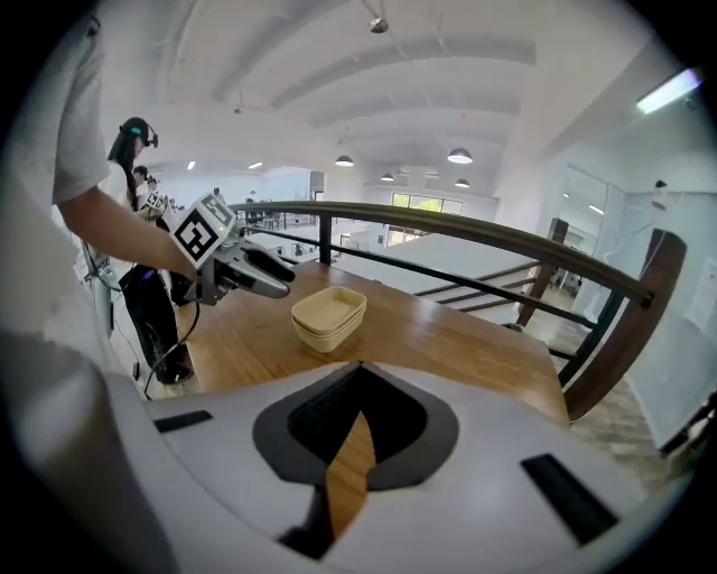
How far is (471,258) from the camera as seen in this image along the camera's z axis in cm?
194.6

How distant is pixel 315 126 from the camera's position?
432.8 centimetres

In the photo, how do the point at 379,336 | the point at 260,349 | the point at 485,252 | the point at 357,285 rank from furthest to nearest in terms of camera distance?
the point at 485,252 > the point at 357,285 > the point at 379,336 > the point at 260,349

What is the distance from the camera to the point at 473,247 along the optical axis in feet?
6.249

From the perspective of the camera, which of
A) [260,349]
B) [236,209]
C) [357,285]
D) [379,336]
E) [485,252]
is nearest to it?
[260,349]

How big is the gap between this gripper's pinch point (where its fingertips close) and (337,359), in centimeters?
25.5

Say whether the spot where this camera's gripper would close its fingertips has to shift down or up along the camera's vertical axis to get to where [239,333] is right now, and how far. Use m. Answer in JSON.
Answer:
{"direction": "down", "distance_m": 0.077}

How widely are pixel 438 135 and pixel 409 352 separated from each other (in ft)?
20.603

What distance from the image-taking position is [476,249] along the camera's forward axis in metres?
1.883

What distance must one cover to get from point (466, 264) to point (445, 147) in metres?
5.131

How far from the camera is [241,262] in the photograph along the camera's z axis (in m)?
0.220

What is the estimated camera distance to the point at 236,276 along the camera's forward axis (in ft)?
0.697

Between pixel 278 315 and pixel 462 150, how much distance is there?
4520 millimetres

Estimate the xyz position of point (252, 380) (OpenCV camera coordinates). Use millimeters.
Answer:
(-202, 187, 259)

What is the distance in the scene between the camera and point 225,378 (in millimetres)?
250

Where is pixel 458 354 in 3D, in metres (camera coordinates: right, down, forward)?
(0.238, 0.181, 0.360)

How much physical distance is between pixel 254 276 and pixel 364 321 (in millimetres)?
308

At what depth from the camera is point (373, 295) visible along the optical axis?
58.1 cm

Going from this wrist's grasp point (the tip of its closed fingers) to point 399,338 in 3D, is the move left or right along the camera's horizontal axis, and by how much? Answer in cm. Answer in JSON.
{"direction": "right", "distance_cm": 10.4}

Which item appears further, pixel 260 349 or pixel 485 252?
pixel 485 252

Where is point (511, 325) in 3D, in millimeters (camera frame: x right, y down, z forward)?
(1965, 593, 1750)

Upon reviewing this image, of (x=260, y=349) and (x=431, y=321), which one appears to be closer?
(x=260, y=349)

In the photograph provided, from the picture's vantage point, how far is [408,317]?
0.486 m

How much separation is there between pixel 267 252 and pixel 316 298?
0.185 metres

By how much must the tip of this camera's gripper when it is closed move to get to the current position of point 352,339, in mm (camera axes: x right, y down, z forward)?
(-13, 87, 285)

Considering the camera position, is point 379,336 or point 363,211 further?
point 363,211

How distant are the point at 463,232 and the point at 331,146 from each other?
6.770 meters
